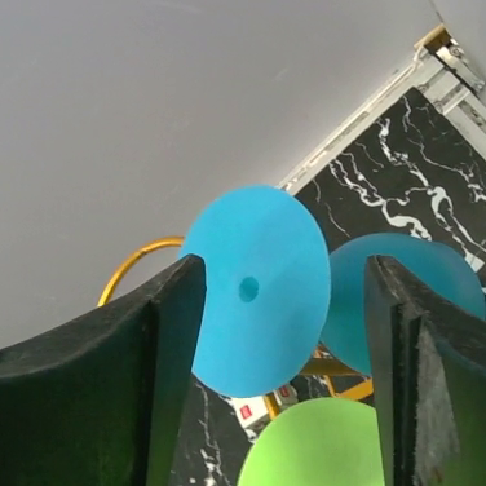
Side offset from my fingertips to the spot at (127, 264)?
Answer:
7.4 centimeters to the left
Would the hand remain short of the spot at (127, 264) following a 9 centimeters forward move along its axis?
Answer:
no
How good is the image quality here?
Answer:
The scene is bright enough to make out clearly, though the picture is a bit soft and low in resolution.
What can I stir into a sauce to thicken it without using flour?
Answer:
A cornstarch and cold water slurry
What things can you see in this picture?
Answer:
Two blue round objects, a green round object, orange-yellow wire or tubing, a black marbled surface, a metallic rail, a grey surface and dark gripper jaws
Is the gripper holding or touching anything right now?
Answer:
The jaws are on either side of a round blue object, but it's not clear whether they are touching it.
